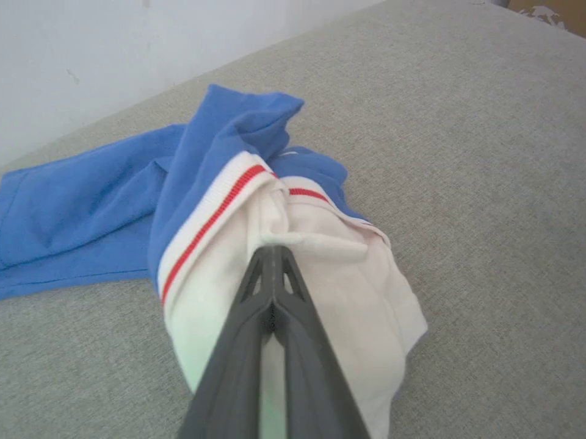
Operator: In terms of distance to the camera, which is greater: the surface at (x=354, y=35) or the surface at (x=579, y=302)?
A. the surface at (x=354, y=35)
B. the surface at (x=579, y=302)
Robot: A
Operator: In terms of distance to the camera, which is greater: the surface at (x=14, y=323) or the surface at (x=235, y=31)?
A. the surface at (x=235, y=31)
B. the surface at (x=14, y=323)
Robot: A
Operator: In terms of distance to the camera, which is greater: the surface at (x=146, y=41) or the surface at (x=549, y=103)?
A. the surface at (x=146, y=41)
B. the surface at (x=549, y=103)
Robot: A
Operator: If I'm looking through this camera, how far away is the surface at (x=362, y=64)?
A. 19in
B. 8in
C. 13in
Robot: C
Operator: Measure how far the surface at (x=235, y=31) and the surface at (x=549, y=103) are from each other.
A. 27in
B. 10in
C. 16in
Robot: C
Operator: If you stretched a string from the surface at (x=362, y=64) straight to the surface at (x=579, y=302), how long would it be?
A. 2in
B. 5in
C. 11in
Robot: C
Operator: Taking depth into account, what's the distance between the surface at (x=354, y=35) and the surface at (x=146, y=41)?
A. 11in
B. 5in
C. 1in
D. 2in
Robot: A
